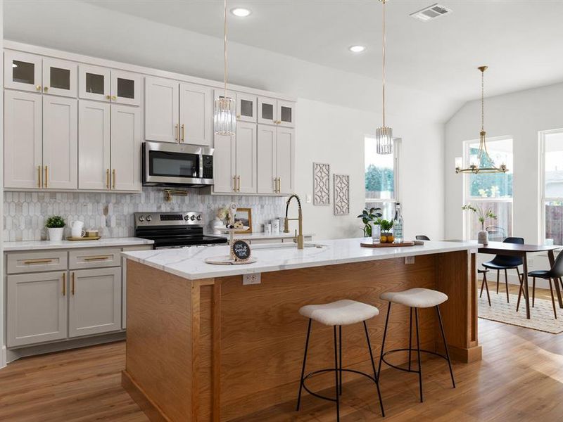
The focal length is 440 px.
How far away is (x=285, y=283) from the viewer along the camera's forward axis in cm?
283

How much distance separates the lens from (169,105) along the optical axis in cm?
468

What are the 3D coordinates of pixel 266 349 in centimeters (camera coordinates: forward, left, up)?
(274, 9, -85)

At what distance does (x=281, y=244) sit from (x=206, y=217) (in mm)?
1977

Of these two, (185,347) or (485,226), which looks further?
(485,226)

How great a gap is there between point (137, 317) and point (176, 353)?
0.65 meters

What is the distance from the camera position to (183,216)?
5.15 metres

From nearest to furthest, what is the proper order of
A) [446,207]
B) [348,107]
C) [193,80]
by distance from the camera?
[193,80]
[348,107]
[446,207]

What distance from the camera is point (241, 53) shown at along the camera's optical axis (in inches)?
200

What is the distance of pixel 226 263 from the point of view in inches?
95.1

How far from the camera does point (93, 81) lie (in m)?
4.25

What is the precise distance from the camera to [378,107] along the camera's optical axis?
22.9ft

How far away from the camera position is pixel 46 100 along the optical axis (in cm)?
402

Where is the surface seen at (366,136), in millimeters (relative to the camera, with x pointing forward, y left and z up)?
(7060, -1355, 1185)

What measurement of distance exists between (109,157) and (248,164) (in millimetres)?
1601

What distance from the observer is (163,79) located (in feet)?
15.2

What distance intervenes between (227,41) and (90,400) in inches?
144

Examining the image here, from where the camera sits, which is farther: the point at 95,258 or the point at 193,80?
the point at 193,80

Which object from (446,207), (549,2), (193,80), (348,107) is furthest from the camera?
(446,207)

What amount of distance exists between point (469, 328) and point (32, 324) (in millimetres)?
3578

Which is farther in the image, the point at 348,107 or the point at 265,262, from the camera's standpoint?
the point at 348,107

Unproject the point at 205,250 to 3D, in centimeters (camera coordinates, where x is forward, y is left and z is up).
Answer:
(313, 53, -28)

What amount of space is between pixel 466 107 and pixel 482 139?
7.47 ft
